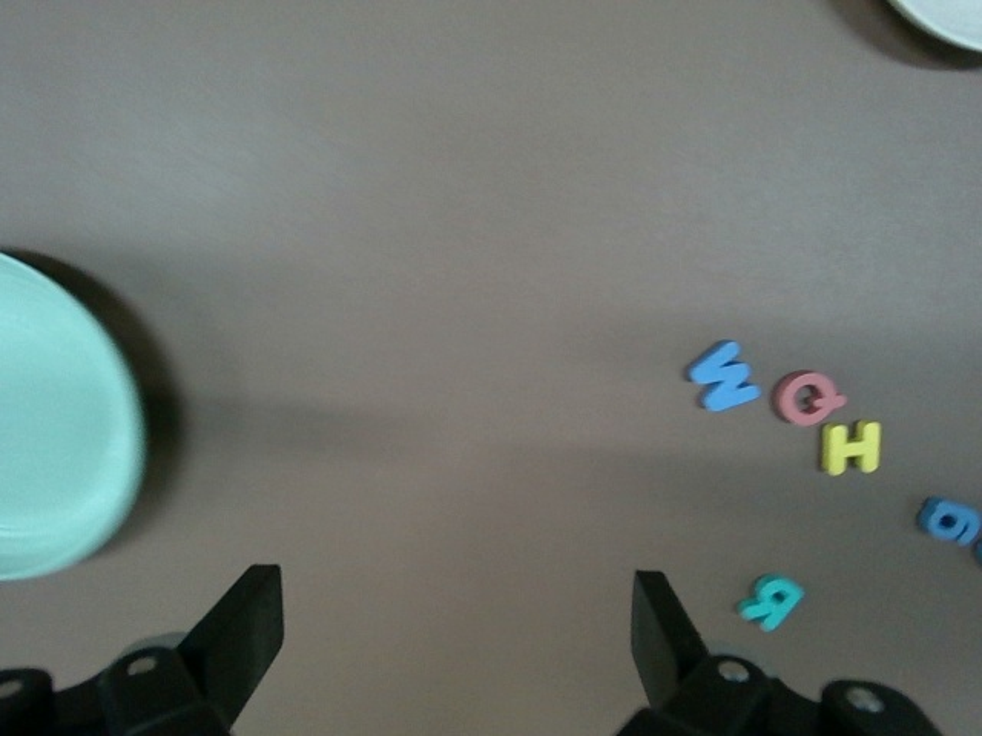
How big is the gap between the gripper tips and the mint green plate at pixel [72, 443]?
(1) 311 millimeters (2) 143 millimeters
1
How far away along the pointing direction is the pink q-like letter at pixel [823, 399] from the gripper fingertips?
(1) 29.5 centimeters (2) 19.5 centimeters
2
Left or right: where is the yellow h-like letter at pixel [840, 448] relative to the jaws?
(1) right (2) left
1
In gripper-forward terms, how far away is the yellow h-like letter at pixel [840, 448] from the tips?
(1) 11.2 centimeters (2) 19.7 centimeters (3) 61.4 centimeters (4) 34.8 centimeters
2
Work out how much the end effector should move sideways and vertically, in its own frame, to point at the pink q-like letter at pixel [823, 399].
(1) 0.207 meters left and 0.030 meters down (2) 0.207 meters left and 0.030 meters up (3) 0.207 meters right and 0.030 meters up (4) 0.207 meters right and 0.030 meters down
3
